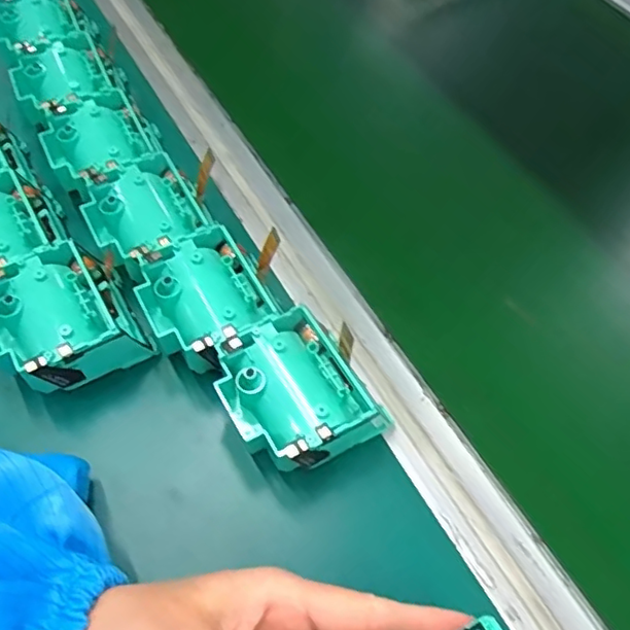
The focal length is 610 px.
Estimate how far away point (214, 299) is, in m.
0.33
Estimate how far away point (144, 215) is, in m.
0.36
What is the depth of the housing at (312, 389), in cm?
32.7
